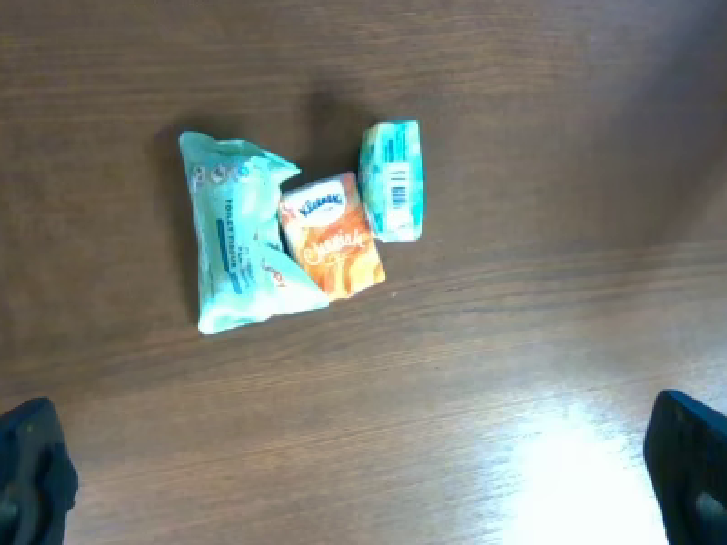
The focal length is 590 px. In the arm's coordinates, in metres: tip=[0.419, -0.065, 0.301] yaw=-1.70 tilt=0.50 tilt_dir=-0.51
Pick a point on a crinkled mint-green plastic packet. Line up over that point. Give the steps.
Crinkled mint-green plastic packet: at (258, 287)
Where the gripper would land: (269, 276)
Offset right in the picture ≈ -0.006 m
Offset up in the picture ≈ -0.007 m
Picture right, in the arm's axes = (cos(yaw), sin(yaw)) = (cos(-1.70), sin(-1.70)) = (-0.129, -0.992)
Picture up, in the arm's axes = (-sin(yaw), cos(yaw)) = (0.992, -0.129)
Move = offset right × picture right + offset up × picture up = -0.006 × (-0.129, -0.992) + (-0.007) × (0.992, -0.129) = (-0.006, 0.007) m
New position = tip + move = (0.419, -0.065) + (-0.006, 0.007) = (0.413, -0.058) m
Distance to move = √((-0.006)² + 0.007²) = 0.009 m
Lined up before the move (within 0.02 m)? 0.009 < 0.02, so yes
